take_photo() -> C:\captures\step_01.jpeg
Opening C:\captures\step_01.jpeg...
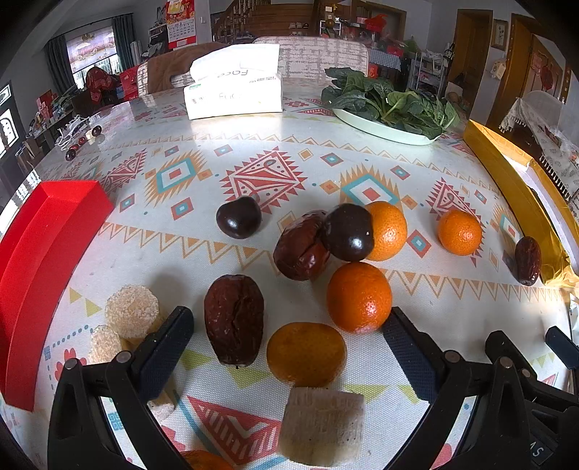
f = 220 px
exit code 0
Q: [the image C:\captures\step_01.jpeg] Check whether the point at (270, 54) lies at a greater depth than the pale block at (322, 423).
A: yes
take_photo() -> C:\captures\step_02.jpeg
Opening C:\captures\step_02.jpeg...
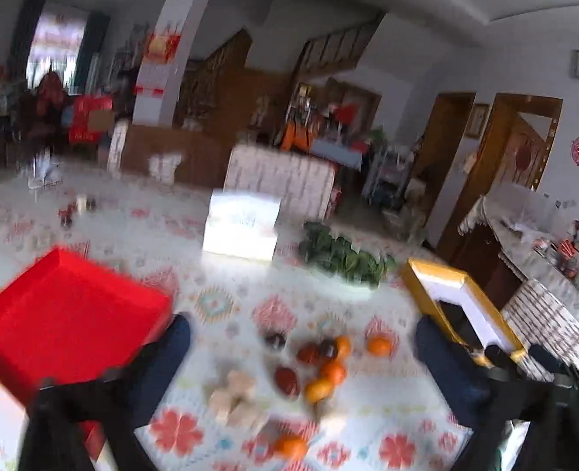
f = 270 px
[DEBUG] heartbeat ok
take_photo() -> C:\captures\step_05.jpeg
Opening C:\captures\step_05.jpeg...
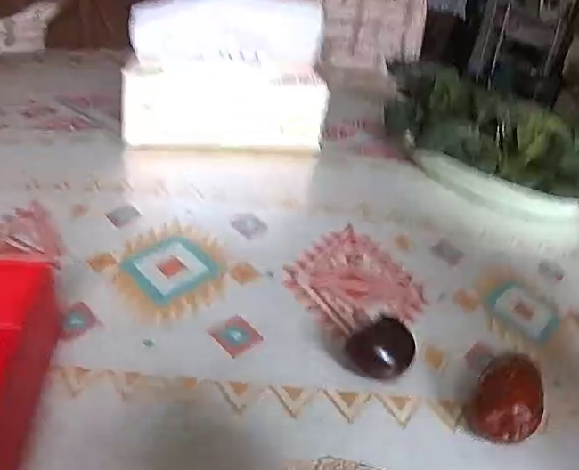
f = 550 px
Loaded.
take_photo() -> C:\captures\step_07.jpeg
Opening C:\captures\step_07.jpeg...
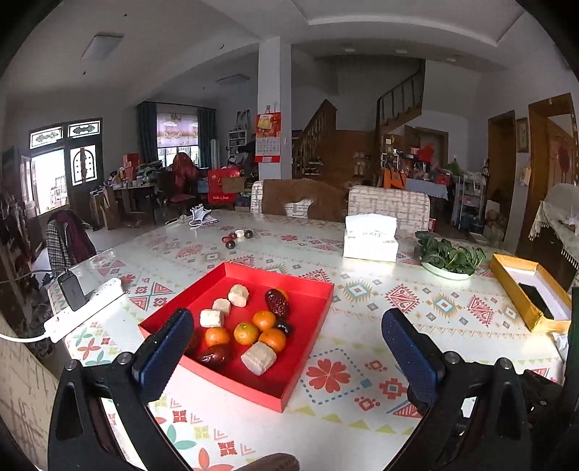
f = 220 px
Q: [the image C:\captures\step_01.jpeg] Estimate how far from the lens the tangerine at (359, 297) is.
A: 0.087m
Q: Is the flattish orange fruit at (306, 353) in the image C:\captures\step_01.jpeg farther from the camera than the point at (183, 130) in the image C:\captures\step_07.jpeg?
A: no
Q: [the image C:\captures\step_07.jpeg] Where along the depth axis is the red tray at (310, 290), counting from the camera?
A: 0.392m
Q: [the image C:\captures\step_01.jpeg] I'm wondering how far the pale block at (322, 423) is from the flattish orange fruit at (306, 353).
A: 0.028m
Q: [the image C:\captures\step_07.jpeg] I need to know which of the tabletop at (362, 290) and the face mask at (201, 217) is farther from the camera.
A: the face mask
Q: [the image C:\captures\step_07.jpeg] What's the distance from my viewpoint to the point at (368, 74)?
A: 3.641m
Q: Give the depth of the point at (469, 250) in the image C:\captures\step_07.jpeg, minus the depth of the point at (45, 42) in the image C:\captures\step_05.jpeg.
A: -0.349m
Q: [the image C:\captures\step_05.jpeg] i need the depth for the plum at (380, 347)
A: 0.202m
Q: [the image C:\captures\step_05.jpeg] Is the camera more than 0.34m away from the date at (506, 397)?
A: no
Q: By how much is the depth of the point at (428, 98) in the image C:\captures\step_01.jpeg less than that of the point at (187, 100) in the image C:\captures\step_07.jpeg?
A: 4.893m
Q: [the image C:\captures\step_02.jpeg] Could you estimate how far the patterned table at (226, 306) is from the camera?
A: 0.380m
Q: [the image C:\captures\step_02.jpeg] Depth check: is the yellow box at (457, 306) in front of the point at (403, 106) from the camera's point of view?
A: yes
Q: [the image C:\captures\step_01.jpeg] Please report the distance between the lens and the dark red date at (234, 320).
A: 0.088m
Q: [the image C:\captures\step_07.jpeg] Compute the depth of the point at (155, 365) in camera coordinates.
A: 0.063m
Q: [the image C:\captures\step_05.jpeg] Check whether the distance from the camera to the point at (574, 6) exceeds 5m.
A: no
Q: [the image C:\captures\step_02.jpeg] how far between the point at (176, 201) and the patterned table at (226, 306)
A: 0.378m
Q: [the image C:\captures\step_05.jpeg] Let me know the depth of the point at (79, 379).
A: 0.195m
